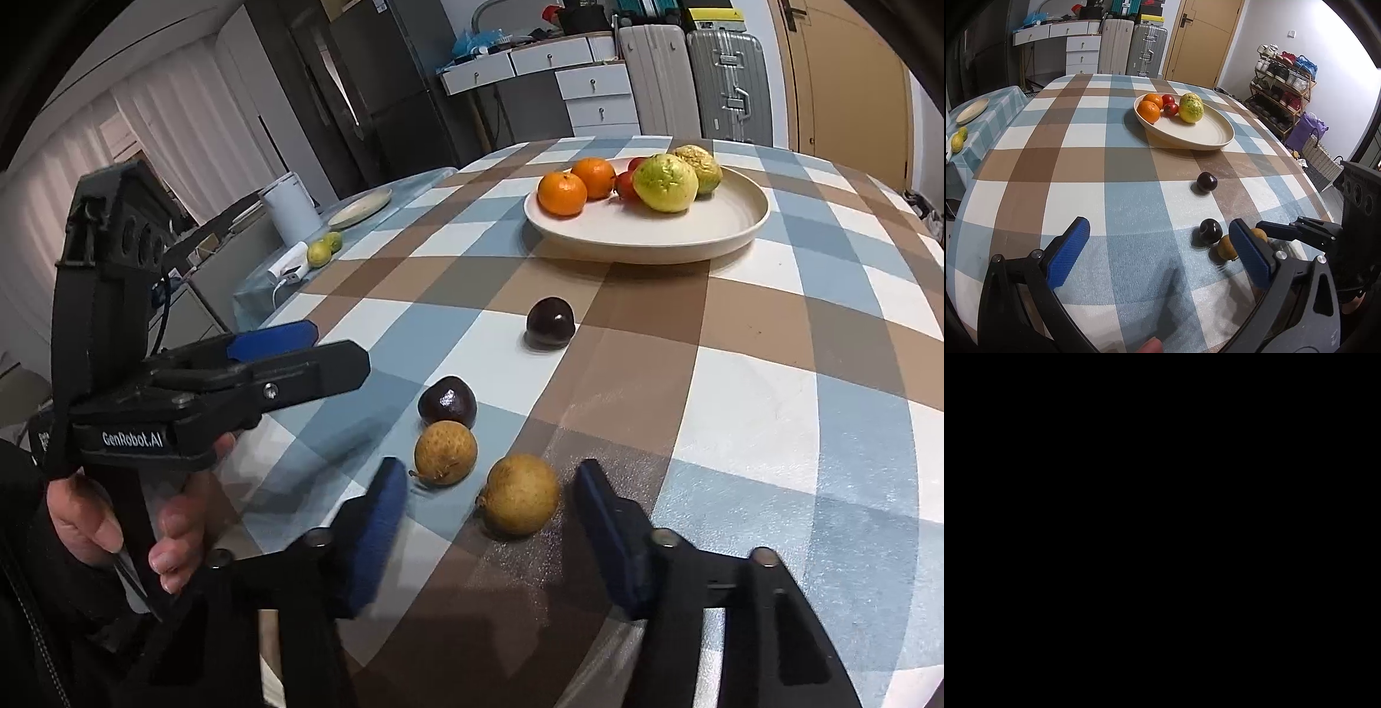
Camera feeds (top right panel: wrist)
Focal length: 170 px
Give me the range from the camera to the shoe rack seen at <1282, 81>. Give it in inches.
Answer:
44 in
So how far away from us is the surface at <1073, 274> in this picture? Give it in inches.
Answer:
4 in
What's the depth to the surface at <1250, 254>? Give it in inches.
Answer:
3 in
